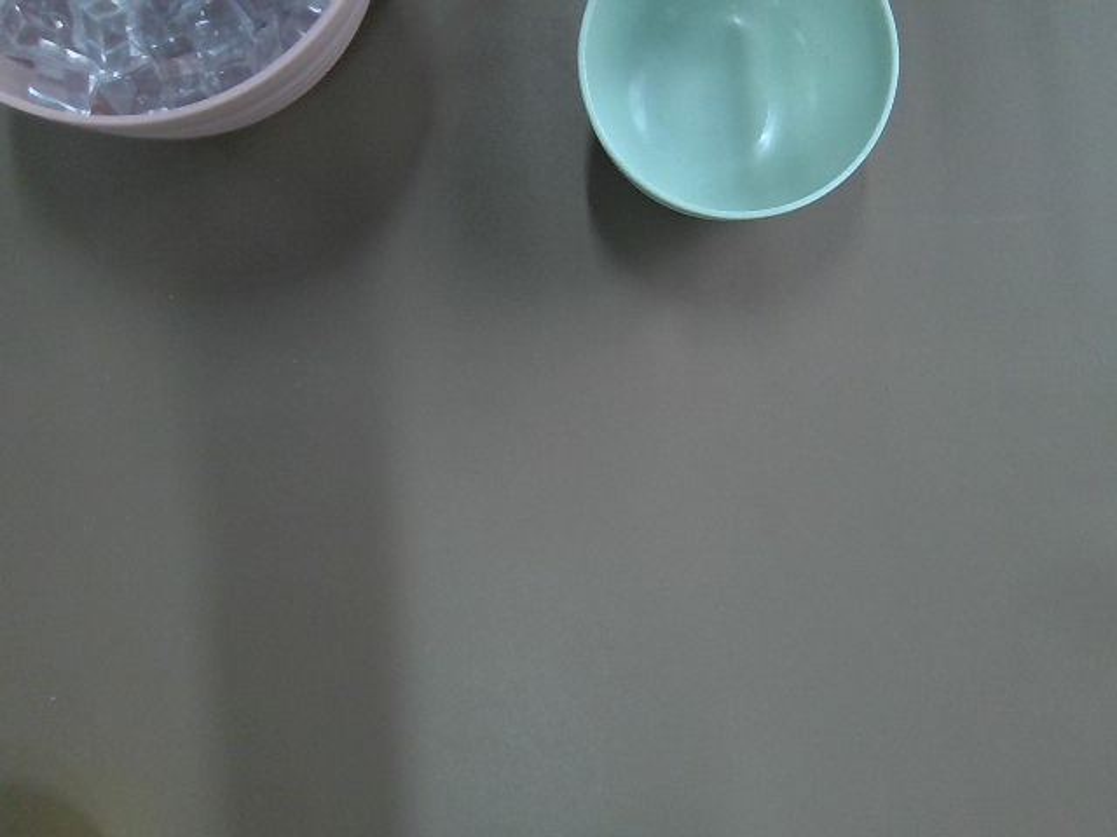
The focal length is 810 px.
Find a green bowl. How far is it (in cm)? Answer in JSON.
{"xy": [735, 108], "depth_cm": 38.9}
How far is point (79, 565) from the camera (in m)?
0.387
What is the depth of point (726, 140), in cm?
38.9
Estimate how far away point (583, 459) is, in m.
0.394
